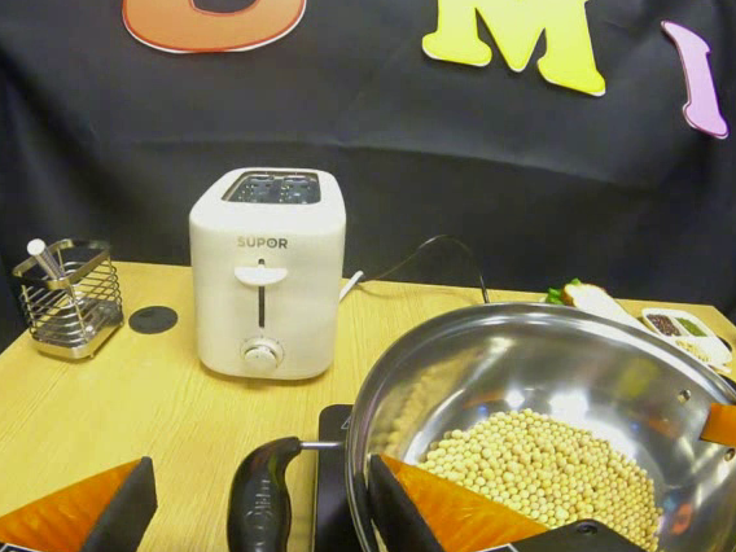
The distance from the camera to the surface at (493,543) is 83 mm.
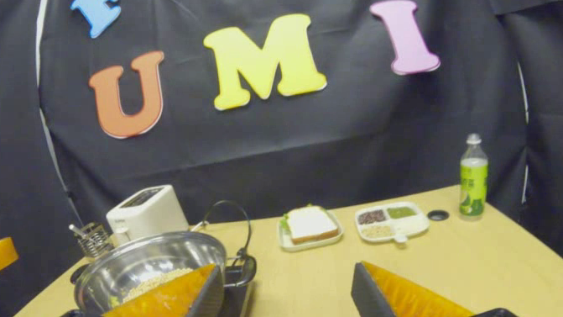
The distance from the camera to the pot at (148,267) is 436 mm.
